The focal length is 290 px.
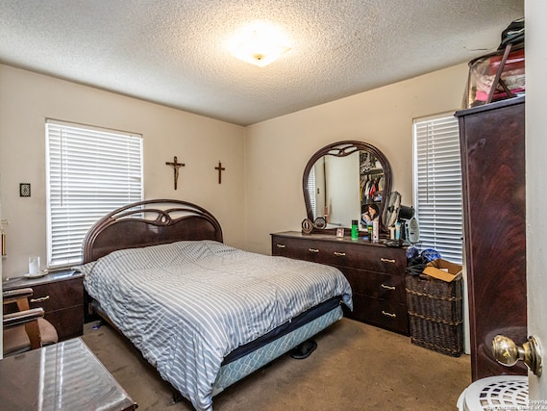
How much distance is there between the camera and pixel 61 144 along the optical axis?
2.93 metres

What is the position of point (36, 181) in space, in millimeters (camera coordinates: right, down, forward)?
(-2401, -243, 2779)

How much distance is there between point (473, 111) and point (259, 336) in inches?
67.0

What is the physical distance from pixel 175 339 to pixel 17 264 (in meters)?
2.08

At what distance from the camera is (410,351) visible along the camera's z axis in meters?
2.55

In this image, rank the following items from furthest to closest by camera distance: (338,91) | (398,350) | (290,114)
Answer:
(290,114) > (338,91) > (398,350)

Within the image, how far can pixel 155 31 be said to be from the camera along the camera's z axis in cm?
212

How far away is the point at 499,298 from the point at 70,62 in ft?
11.4

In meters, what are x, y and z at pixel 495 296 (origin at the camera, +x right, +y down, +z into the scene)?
(0.80, 0.33, 1.07)

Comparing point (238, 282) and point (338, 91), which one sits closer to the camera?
point (238, 282)

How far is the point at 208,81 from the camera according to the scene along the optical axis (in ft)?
9.96

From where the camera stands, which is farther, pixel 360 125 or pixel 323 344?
pixel 360 125

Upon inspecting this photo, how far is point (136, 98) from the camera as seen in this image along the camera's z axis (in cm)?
350

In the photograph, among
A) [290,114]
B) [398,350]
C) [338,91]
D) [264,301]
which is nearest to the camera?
[264,301]

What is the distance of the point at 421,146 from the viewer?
3.11 metres

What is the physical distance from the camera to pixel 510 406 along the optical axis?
89cm

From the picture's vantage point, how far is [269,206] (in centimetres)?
455

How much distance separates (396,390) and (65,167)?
3.64 metres

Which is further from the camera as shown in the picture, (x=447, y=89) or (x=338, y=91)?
(x=338, y=91)

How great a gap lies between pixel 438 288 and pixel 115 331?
307 cm

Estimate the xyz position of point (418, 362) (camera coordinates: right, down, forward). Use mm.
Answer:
(1182, 1281, 2396)

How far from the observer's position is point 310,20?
81.1 inches

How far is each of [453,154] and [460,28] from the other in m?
1.13
